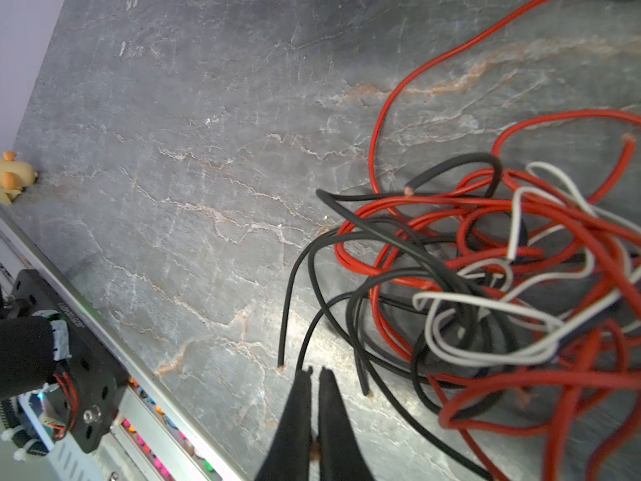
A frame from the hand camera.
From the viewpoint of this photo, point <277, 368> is 179mm away.
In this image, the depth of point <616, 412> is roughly 121mm.
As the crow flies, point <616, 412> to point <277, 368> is 166mm.
